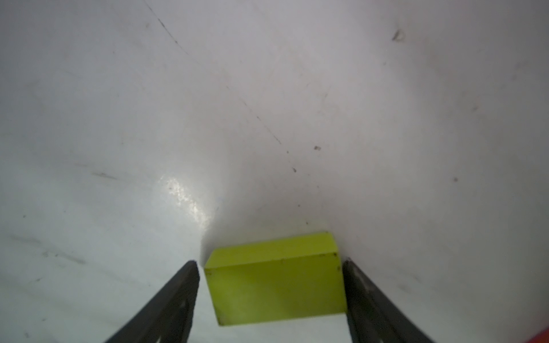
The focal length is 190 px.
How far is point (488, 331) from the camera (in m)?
0.097
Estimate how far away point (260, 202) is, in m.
0.094
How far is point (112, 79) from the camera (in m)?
0.088
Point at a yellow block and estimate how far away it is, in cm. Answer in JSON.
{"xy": [275, 280], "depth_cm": 8.4}
